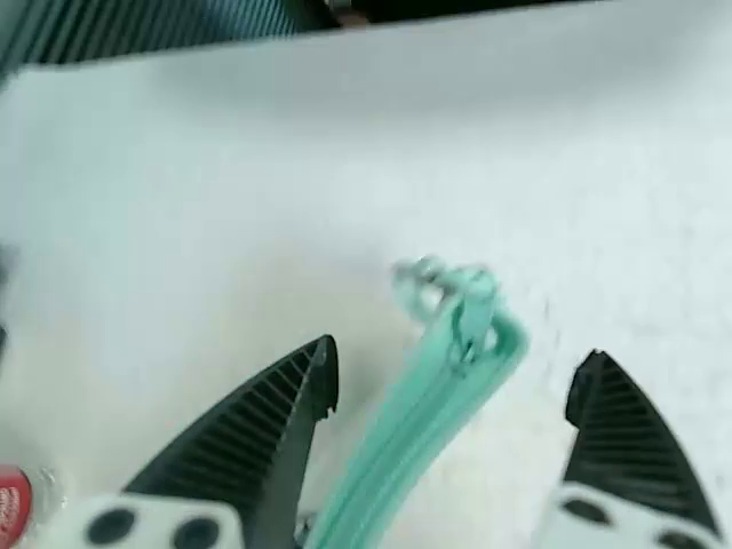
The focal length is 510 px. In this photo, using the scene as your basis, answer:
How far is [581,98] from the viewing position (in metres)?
0.363

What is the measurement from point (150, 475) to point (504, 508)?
0.276 meters

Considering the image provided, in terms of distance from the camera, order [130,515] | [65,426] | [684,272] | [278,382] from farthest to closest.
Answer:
1. [65,426]
2. [684,272]
3. [278,382]
4. [130,515]

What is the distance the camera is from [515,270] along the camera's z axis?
1.141ft

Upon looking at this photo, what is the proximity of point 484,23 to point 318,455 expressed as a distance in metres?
0.341

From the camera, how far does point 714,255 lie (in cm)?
31.4

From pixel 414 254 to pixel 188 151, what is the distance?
239mm

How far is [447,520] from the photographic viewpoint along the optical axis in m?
0.320

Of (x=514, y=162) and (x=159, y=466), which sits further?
(x=514, y=162)

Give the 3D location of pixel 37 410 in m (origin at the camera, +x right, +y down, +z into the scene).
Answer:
(-0.295, 0.116, 0.444)

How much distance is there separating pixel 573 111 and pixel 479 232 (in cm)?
10.7

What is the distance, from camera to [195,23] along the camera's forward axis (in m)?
0.896

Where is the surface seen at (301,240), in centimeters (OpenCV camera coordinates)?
(-6.2, -2.7, 40.4)

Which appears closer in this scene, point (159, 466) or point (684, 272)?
point (159, 466)

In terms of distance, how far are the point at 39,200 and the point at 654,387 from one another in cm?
56.4

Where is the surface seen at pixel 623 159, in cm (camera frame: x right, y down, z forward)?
(16.2, -7.7, 34.5)

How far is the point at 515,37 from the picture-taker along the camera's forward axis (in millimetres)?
386

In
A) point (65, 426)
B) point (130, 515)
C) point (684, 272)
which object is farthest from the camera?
point (65, 426)

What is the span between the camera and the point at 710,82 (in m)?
0.340

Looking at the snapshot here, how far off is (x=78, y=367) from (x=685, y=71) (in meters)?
0.519

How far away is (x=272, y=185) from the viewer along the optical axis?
0.425 metres

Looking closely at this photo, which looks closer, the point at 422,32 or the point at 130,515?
the point at 130,515

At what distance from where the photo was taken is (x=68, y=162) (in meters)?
0.518
